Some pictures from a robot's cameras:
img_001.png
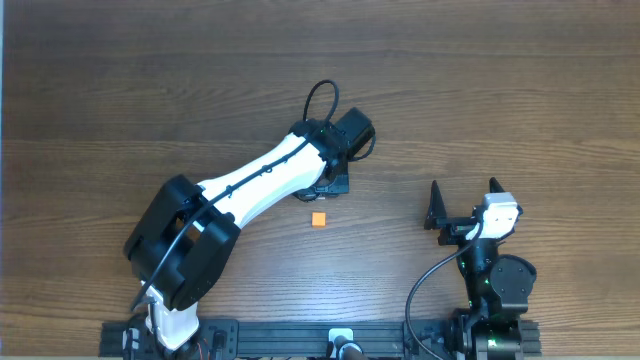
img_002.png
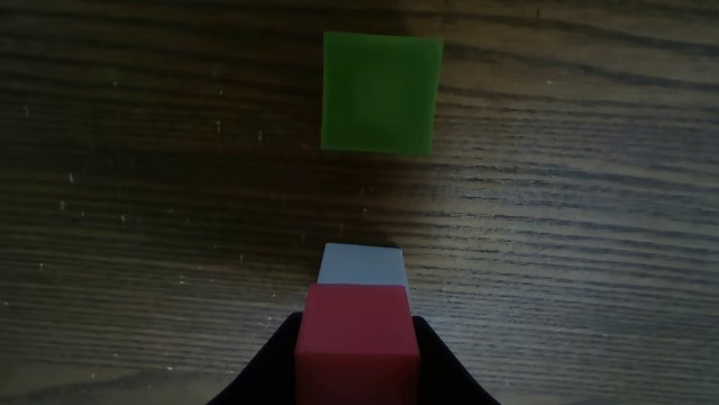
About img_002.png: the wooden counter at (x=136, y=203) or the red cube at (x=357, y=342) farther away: The wooden counter.
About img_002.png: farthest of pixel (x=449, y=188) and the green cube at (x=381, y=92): Pixel (x=449, y=188).
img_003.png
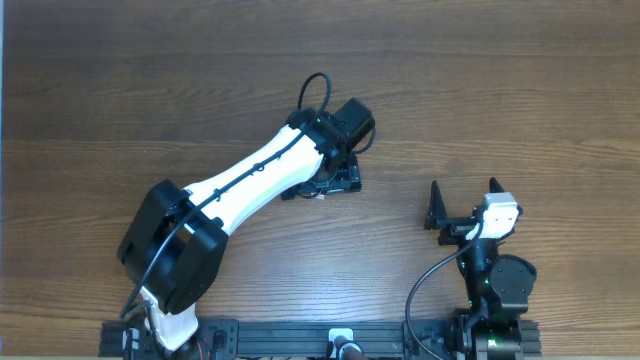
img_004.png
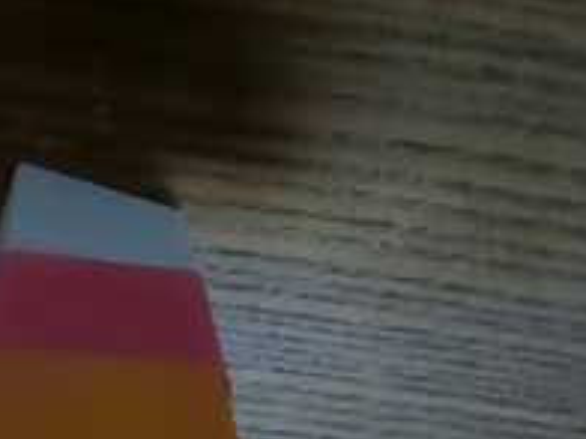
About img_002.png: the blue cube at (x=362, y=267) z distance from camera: 10.9 cm.
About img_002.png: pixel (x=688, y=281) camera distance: 12.4 cm.
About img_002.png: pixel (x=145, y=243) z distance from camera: 12.5 cm.
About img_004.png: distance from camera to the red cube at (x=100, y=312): 10.4 cm.
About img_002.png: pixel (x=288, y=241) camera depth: 12.3 cm.
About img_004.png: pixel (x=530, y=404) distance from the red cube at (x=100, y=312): 9.0 cm.
